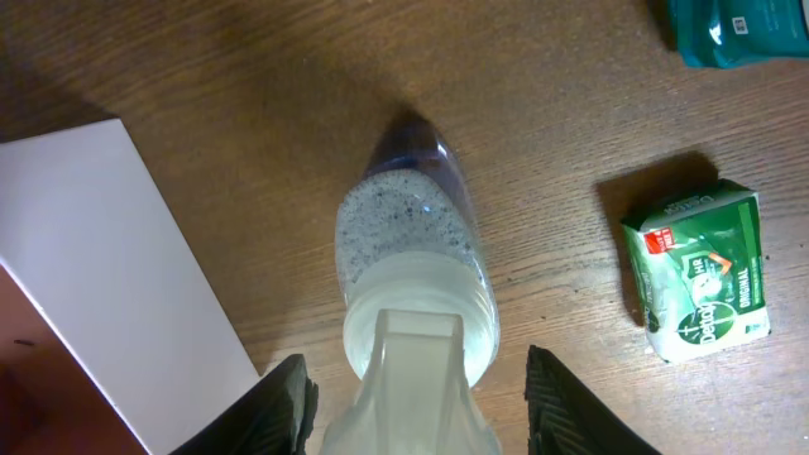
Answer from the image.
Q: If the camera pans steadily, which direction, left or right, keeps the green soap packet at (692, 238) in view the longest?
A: Right
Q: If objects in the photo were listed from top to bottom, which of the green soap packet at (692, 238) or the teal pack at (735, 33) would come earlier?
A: The teal pack
